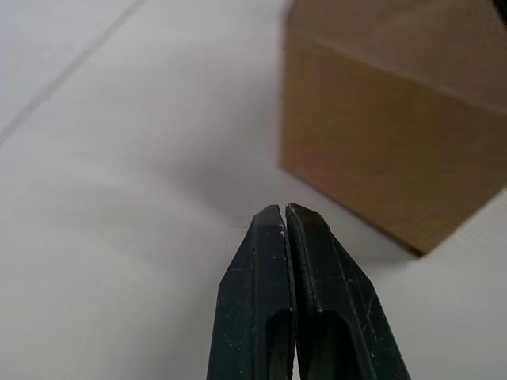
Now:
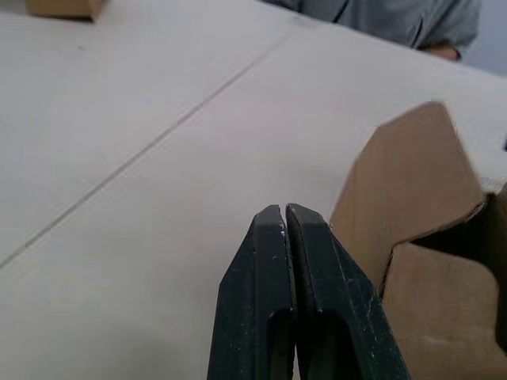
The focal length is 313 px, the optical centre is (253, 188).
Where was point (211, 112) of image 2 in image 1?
out of view
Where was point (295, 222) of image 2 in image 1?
on the gripper
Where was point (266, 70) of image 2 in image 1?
out of view
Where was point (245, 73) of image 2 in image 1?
out of view
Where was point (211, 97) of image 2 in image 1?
out of view
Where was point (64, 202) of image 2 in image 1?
[68, 66]
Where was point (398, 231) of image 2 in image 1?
moved
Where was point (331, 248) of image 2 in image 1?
on the gripper
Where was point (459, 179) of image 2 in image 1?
moved
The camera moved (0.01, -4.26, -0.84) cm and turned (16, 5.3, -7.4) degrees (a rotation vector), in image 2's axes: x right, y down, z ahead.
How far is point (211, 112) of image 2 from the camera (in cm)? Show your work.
Match in image 1: out of view, so can't triangulate
Estimated depth ≈ 28.2 cm
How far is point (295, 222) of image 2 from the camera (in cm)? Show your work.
Match in image 1: it moves with the camera, so can't triangulate
Estimated depth ≈ 7.7 cm
